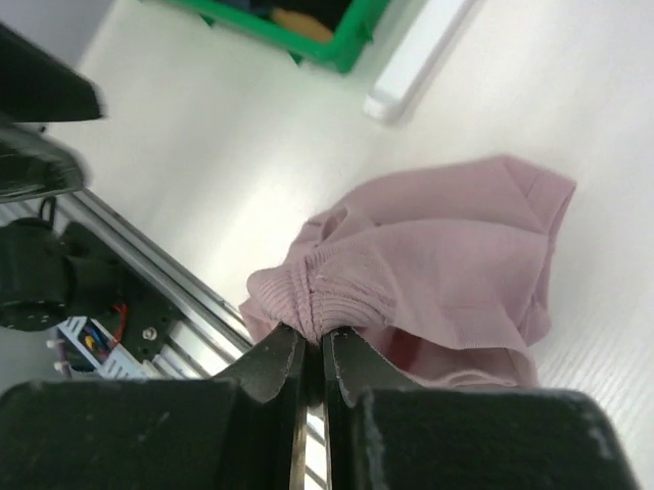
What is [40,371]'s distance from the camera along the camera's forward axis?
0.476 metres

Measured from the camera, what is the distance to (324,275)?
0.125 metres

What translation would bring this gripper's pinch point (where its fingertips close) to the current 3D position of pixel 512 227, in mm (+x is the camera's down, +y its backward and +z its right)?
(-36, -147, 142)

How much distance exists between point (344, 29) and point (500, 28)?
0.444 feet

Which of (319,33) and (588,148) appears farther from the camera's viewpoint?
(319,33)

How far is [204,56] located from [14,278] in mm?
294

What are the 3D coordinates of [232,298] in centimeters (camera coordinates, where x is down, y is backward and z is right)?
(5.0, -39.8, -9.4)

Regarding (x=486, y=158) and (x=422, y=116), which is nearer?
(x=486, y=158)

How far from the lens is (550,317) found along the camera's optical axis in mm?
295

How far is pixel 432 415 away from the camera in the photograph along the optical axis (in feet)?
0.104

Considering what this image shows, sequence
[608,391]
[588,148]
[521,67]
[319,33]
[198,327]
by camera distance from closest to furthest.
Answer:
[608,391] < [588,148] < [521,67] < [319,33] < [198,327]

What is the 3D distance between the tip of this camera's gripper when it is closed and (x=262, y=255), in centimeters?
25.1

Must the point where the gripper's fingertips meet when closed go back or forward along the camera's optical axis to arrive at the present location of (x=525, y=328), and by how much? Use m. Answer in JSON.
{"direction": "forward", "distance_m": 0.134}

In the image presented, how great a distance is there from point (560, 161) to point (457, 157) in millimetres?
78

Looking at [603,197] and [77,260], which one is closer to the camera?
[603,197]

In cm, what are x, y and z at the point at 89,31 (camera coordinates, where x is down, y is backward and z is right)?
(-28.6, -51.9, -31.2)

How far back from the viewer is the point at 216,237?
1.355 ft

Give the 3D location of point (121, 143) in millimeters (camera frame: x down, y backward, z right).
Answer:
(-126, -475, -246)

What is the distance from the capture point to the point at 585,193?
0.304 metres

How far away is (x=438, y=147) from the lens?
1.134 feet

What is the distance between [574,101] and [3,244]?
1.560 feet

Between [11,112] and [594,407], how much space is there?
19.5cm

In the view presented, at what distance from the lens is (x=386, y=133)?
1.192 ft

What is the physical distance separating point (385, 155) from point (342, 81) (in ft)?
0.292

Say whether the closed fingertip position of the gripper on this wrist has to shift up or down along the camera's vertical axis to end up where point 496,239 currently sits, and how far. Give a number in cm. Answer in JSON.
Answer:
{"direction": "up", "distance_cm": 2.6}

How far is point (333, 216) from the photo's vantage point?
352 millimetres

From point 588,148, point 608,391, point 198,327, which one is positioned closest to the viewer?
point 608,391
